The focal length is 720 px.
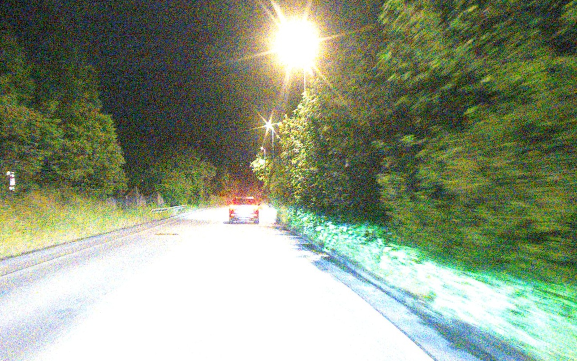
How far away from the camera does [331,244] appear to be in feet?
62.6

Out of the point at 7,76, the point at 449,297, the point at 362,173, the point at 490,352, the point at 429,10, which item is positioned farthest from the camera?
the point at 7,76

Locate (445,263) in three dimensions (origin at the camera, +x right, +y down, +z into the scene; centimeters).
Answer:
(167, 85, 779)

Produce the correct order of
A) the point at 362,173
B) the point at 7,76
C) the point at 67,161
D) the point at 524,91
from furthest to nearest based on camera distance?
the point at 67,161, the point at 7,76, the point at 362,173, the point at 524,91

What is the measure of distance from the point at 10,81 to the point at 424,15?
14057 mm

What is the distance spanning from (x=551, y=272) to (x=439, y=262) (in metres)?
2.37

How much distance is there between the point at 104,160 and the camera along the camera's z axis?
3194 centimetres

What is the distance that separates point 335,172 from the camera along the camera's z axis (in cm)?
1682

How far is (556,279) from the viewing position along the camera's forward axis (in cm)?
610

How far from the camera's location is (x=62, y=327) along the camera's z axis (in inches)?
345

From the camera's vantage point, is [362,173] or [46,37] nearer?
[362,173]

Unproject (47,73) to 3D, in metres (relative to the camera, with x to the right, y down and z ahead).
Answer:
(-9.06, -3.82, 26.93)

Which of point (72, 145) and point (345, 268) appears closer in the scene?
point (345, 268)

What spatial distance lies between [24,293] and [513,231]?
8271mm

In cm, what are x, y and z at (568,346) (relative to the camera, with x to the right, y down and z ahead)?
(222, 125, 580)

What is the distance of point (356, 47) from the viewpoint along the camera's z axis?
18.0m

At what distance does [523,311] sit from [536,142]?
173 centimetres

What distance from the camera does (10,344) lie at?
25.2ft

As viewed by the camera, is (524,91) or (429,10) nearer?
(524,91)

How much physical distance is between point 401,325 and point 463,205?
95.0 inches

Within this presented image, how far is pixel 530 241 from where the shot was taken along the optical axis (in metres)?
6.53

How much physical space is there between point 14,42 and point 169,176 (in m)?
53.0

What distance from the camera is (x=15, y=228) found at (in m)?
20.1
